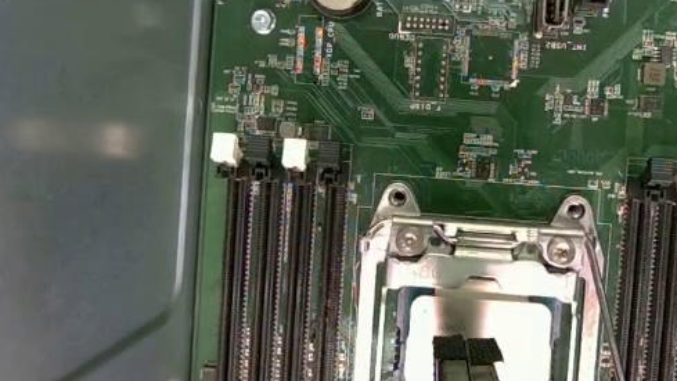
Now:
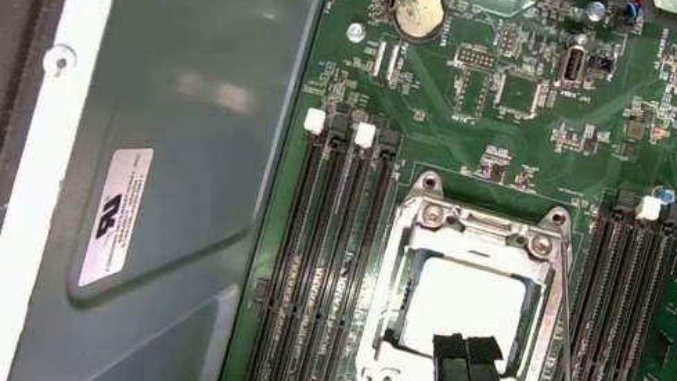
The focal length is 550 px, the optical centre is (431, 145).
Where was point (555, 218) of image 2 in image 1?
[572, 210]
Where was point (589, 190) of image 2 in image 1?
[608, 165]
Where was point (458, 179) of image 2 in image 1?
[436, 185]
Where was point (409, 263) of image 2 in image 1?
[392, 309]
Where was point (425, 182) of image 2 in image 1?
[393, 198]
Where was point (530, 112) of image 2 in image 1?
[511, 79]
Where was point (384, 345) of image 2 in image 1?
out of view
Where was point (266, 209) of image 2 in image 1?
[196, 274]
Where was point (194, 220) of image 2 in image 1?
[40, 337]
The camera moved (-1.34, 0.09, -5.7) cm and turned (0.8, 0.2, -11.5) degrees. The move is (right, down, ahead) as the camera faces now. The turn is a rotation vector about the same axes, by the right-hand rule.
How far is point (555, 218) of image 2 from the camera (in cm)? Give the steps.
Same point in image 1: (572, 210)
Lens distortion: small
Without the rotation = (572, 210) rotated by (-0.8, -0.2, 11.5) degrees = (554, 244)
Parallax in y = 244 - 218 = 26 px
Pixels from centre = 244 - 145 = 99 px
Depth = (focal length * move down - pixels from centre * move ahead) / parallax = (550 * 0.09 - 99 * (-5.7)) / 26 = (49.5 - (-564.3)) / 26 = 613.8 / 26 = 23.6 cm
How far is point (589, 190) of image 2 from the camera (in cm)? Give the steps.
Same point in image 1: (608, 165)
Lens distortion: small
Without the rotation = (608, 165) rotated by (-0.8, -0.2, 11.5) degrees = (598, 207)
Parallax in y = 207 - 190 = 17 px
Pixels from centre = 207 - 145 = 62 px
Depth = (focal length * move down - pixels from centre * move ahead) / parallax = (550 * 0.09 - 62 * (-5.7)) / 17 = (49.5 - (-353.4)) / 17 = 402.9 / 17 = 23.7 cm
